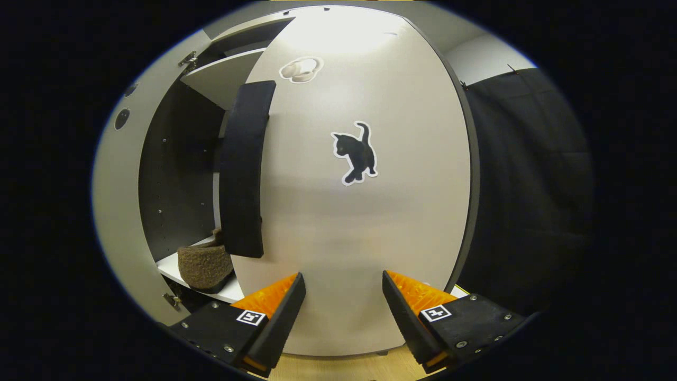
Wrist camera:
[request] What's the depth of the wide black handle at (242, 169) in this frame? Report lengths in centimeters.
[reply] 10.0
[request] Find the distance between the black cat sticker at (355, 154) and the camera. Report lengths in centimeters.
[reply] 14.2
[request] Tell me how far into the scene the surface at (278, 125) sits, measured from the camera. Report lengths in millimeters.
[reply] 132
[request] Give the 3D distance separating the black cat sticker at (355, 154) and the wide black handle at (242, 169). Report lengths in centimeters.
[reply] 9.2
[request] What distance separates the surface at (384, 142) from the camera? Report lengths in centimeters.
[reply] 14.3
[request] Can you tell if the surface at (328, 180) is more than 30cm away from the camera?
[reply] No
